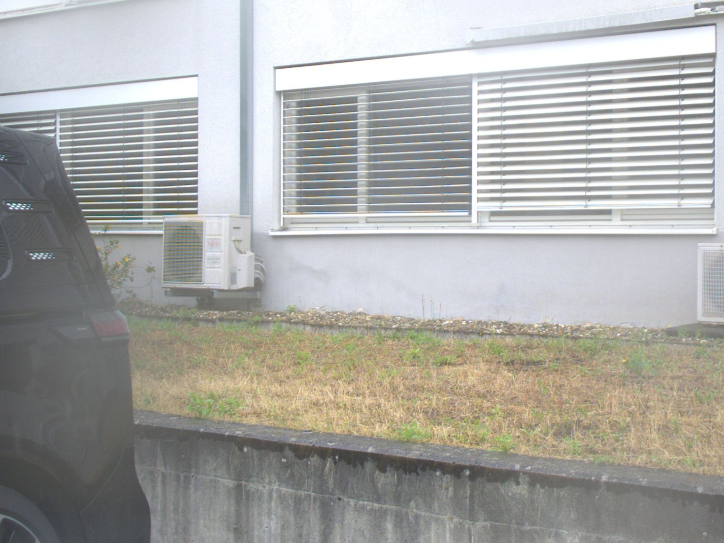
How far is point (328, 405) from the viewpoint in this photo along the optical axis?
7.57 m

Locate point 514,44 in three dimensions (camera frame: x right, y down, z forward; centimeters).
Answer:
(115, -170, 1221)

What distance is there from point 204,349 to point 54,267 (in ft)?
19.9

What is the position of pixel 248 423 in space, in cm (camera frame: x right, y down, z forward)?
(-49, 65, 697)

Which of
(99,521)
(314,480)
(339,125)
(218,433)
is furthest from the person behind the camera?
(339,125)

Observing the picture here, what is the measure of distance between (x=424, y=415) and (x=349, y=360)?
293 centimetres

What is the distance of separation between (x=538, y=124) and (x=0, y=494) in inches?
300

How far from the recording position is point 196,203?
56.4ft

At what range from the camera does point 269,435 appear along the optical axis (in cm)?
675

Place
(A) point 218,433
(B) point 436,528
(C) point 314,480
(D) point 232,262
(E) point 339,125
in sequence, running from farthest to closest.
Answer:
(E) point 339,125 > (D) point 232,262 > (A) point 218,433 > (C) point 314,480 > (B) point 436,528

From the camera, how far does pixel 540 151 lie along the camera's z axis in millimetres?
12222

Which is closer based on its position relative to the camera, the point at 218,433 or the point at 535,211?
the point at 218,433

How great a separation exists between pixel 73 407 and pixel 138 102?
412 inches

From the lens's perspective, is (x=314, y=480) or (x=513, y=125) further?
(x=513, y=125)

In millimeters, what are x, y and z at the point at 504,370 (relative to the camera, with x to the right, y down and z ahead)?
(827, 568, 9364)

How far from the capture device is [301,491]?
20.1ft

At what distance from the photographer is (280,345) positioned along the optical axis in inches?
449

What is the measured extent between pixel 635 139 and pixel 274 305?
3803 millimetres

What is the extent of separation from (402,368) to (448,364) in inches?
14.9

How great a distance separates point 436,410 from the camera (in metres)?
7.29

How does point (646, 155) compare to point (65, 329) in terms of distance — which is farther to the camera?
point (646, 155)

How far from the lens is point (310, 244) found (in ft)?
45.0

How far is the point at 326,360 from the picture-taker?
10.4m
